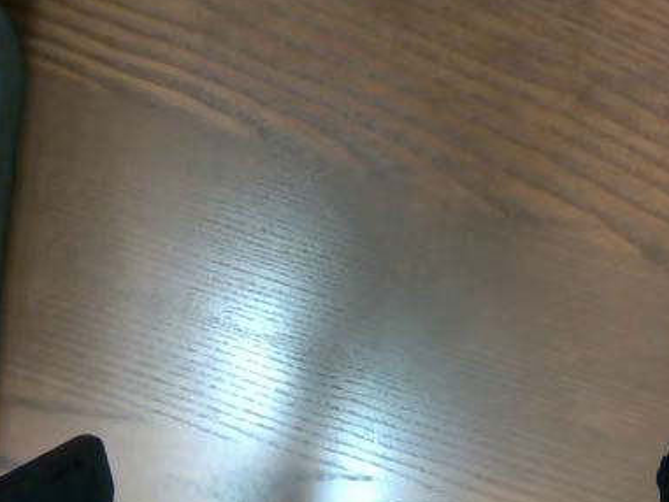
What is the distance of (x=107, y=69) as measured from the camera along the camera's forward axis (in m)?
0.29

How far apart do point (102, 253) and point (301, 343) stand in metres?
0.12

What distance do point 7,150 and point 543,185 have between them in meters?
0.27

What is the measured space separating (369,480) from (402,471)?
0.85 inches

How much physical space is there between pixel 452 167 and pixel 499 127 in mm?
32

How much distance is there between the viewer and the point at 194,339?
12.88 inches

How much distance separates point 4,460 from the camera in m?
0.35

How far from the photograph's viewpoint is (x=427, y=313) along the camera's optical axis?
32.0 centimetres

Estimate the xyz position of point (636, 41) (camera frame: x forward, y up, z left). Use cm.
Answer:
(27.8, 10.6, -15.3)

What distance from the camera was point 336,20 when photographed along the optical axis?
28.0 centimetres

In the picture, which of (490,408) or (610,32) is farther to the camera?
(490,408)

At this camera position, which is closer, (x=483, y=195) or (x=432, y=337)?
(x=483, y=195)

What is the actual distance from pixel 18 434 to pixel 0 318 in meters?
0.07

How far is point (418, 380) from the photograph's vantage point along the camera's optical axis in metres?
0.33

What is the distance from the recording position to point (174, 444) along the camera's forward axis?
1.137 feet

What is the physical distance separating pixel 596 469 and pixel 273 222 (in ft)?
0.84

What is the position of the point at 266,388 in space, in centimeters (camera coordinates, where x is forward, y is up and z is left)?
(33.5, -8.1, 3.9)

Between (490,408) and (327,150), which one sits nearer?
(327,150)

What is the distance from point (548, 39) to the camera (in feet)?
0.92

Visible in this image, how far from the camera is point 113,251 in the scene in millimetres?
314

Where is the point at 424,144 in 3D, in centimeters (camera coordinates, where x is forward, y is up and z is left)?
(29.5, 5.5, -4.7)
